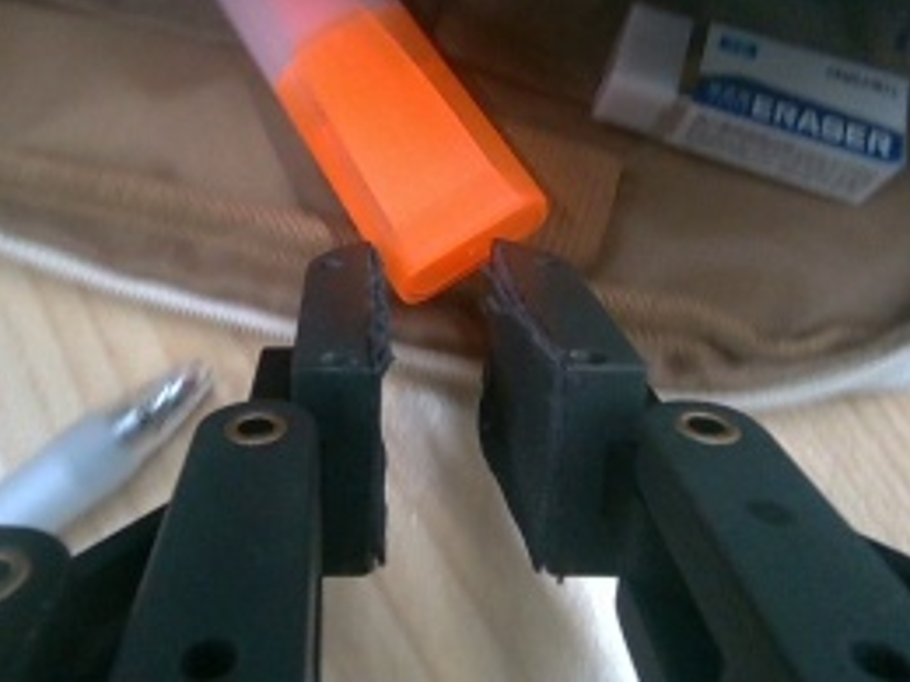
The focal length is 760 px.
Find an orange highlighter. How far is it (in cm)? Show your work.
Position in the image: (379, 141)
Edge pixels: (275, 94), (409, 11)
Size in the image = √((409 - 275)² + (94 - 11)²) = 158 px
True size ≈ 2.1 cm
Depth = focal length × true size / size in the image = 760 × 2.1 / 158 = 10.1 cm
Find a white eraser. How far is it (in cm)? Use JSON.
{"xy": [775, 106], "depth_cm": 11.2}
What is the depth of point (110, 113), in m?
0.135
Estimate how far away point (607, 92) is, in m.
0.119
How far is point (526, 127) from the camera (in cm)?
12.3
